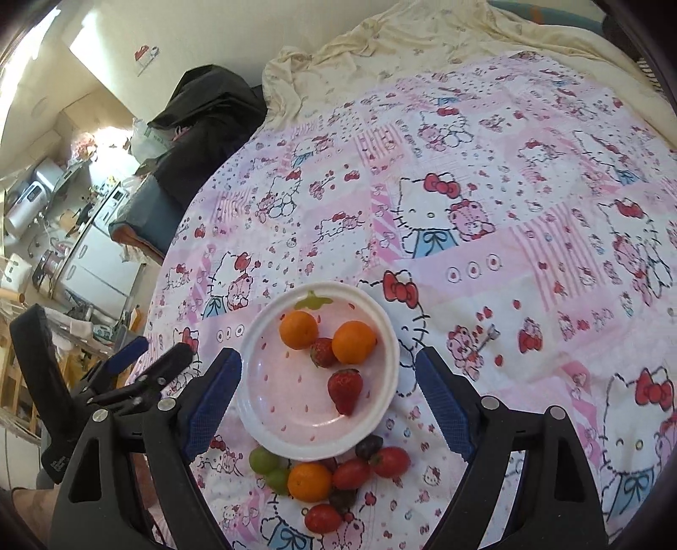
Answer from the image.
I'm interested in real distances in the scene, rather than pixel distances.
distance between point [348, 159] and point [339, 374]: 0.364 m.
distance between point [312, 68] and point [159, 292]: 1.182 m.
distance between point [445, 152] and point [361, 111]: 0.308 m.
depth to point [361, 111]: 0.524 m.
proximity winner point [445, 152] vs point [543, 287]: Point [543, 287].
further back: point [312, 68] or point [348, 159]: Point [312, 68].
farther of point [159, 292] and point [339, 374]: Point [159, 292].
